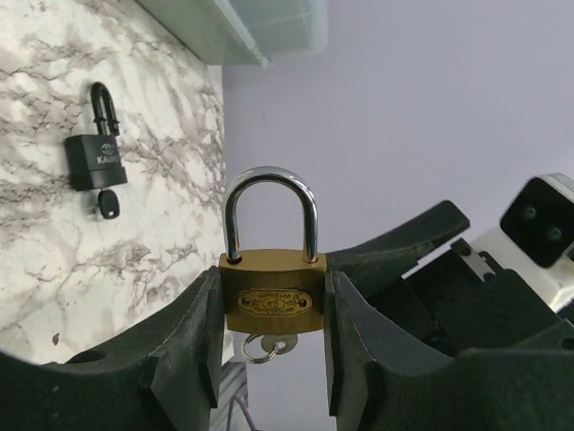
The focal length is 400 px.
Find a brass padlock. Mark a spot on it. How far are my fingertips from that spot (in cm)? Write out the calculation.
Where the fingertips would meet: at (275, 280), depth ≈ 14.9 cm
Brass padlock: at (273, 286), depth ≈ 13.8 cm
Ahead = object depth − fingertip depth = 13.8 − 14.9 = -1.1 cm
Right of the fingertips ≈ 0.0 cm
Down from the fingertips ≈ 0.1 cm
Distance = √(ahead² + right² + down²) = √((-1.1)² + 0.0² + 0.1²) = 1.1 cm
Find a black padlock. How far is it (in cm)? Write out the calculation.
Pixel: (95, 159)
Edge pixels: (67, 156), (117, 148)
Apparent size = √((117 − 67)² + (156 − 148)²) = 51 px
Actual size ≈ 4.5 cm
Depth = focal length × actual size ÷ apparent size = 400 × 4.5 ÷ 51 = 35.3 cm
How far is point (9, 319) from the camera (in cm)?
28.7
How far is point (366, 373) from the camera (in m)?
0.061
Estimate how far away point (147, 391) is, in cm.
6.2
